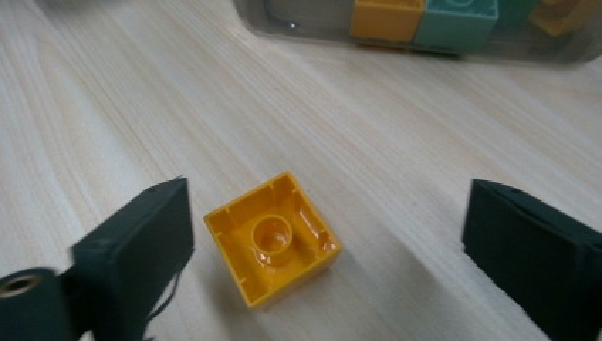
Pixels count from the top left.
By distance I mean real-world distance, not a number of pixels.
I'd like to know the distance between the point at (510, 36) and the point at (242, 53). A rough figure will do.
Answer: 0.13 m
depth from camera for the point at (510, 36)
A rough figure will do.
Answer: 0.14 m
distance camera the point at (269, 299)
A rough figure will do.
Answer: 0.09 m
